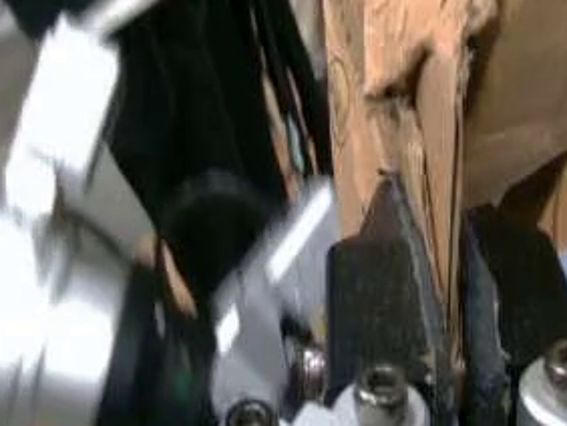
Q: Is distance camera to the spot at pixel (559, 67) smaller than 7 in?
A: yes
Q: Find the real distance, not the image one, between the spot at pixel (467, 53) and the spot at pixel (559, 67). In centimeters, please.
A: 2.3 cm
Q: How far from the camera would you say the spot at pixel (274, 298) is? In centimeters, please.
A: 36.9 cm
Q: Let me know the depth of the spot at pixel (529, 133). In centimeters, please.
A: 12.1 cm
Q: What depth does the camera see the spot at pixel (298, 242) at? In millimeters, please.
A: 388 mm
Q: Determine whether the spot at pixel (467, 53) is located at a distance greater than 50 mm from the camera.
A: yes
